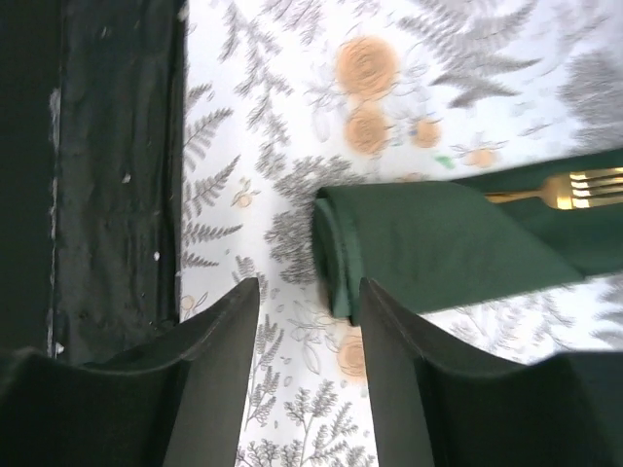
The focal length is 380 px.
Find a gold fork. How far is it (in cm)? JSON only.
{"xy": [589, 189], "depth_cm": 24.6}
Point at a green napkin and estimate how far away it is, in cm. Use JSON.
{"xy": [442, 247], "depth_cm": 22.4}
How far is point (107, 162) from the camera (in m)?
0.23
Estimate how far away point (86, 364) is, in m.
0.22
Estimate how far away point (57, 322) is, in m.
0.23
